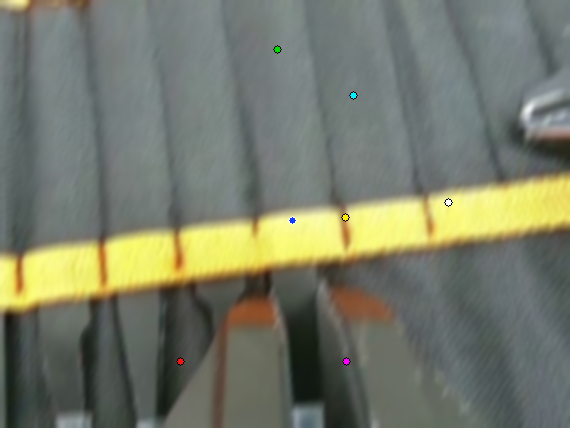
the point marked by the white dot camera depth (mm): 111
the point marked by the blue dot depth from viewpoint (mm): 106
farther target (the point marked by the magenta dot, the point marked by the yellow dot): point marked by the yellow dot
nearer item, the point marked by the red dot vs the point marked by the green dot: point marked by the red dot
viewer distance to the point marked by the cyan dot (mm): 118
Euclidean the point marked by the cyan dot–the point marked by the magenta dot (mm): 65
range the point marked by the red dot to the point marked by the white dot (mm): 60
